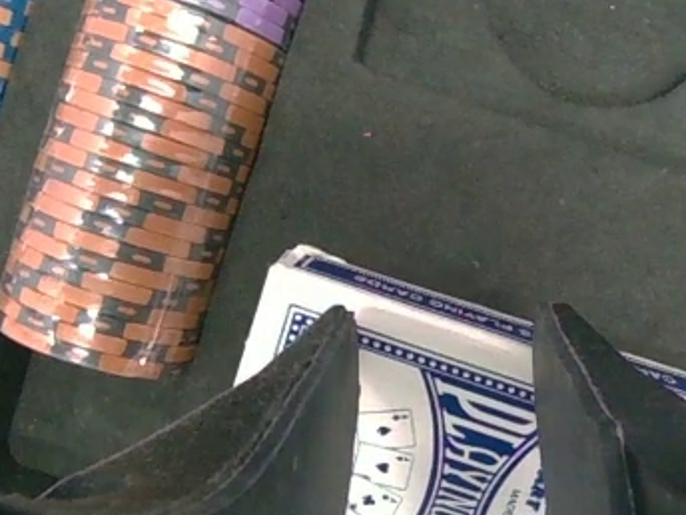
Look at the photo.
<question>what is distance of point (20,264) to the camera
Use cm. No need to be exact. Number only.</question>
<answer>17</answer>
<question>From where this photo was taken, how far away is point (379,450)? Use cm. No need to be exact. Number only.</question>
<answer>16</answer>
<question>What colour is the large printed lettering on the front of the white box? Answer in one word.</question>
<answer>Blue</answer>
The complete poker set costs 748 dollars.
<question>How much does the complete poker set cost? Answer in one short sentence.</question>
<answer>The complete poker set costs 748 dollars.</answer>
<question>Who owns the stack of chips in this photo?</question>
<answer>Can't tell from the photo.</answer>
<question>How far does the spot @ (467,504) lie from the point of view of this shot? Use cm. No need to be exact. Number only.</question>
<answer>16</answer>
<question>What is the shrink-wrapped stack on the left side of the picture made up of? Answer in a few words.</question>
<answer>Poker chips</answer>
